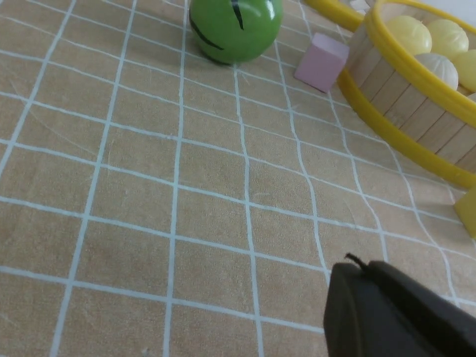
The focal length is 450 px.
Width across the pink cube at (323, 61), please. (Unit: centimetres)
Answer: 3.5 cm
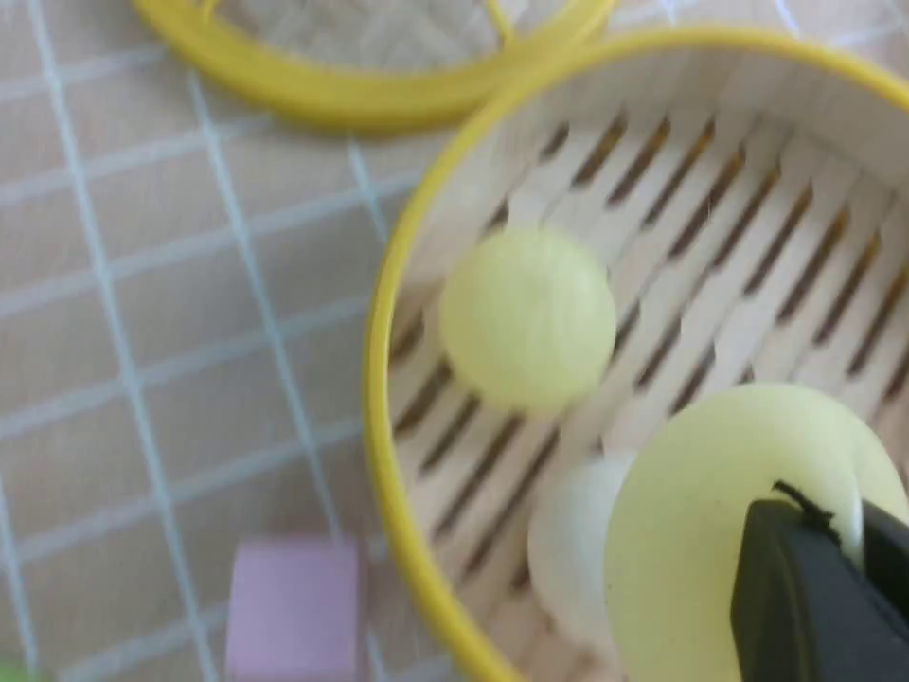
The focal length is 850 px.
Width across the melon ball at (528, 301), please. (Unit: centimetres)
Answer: 5.4 cm
